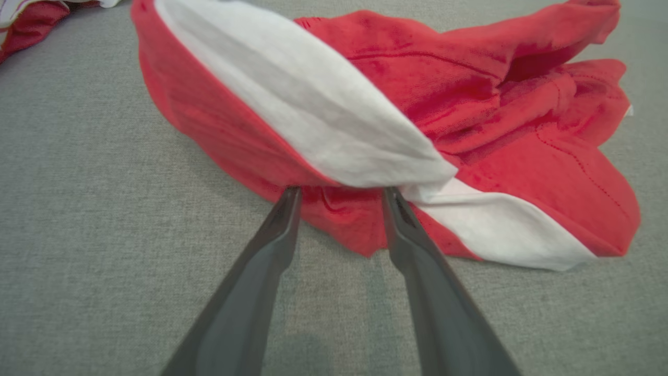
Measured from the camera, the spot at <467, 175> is 5.1 in away.
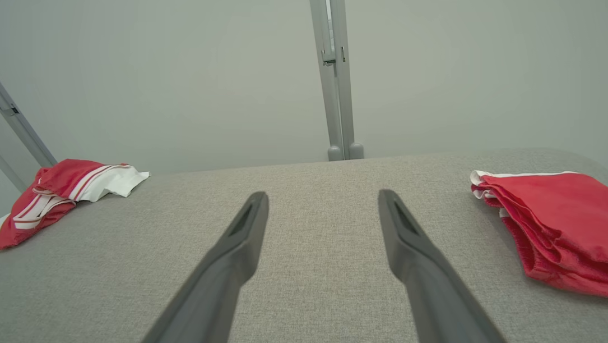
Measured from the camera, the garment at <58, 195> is 18.0 in away.
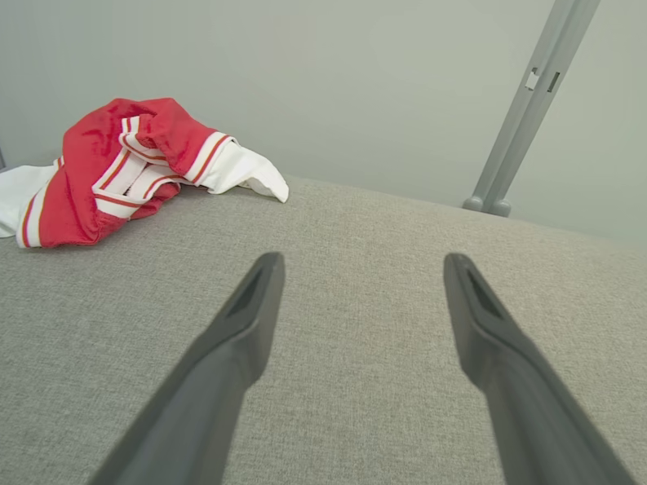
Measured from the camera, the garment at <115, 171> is 12.7 in away.
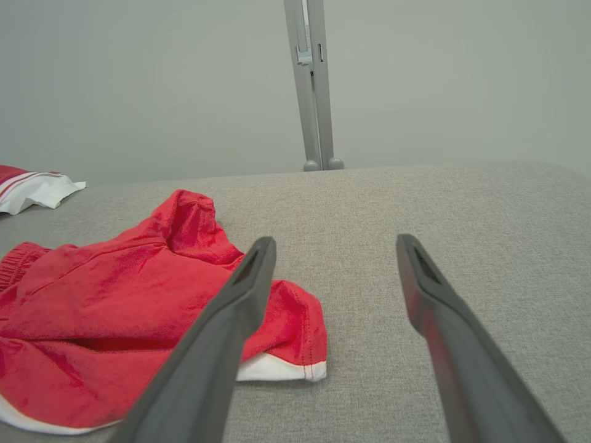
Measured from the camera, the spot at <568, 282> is 9.1 in away.
